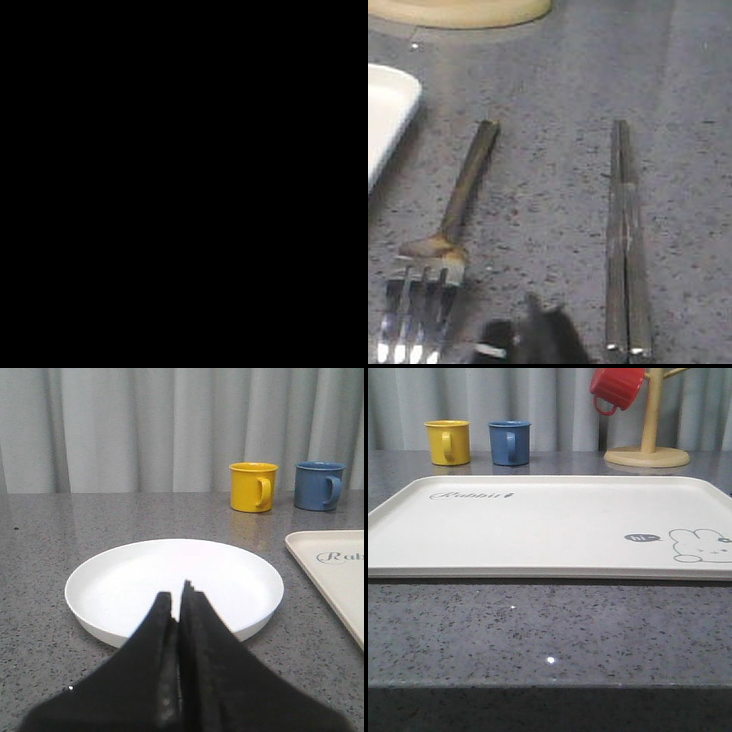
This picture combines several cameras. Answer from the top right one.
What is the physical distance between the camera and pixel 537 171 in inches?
14.47

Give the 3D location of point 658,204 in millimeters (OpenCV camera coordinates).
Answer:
(45, 9, 347)

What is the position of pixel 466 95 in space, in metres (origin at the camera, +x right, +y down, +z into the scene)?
(-0.045, -0.047, 0.445)

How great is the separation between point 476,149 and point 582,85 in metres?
0.118

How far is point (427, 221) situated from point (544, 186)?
2.28 inches

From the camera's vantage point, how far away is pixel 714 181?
1.214 ft

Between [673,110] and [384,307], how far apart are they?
22.9cm

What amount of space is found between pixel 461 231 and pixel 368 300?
5.4 cm

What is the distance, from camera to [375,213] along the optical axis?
1.058 ft

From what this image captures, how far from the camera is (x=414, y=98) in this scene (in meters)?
0.396

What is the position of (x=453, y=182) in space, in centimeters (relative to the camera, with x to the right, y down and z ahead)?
(-4.1, 0.0, 35.3)

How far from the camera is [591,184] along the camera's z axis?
0.360m

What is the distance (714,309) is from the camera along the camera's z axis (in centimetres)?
28.3

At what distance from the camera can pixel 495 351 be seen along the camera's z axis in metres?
0.102

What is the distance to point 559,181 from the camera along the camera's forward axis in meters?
0.359

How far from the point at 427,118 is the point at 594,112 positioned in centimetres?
8.8

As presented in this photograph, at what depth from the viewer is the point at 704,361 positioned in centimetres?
25.8
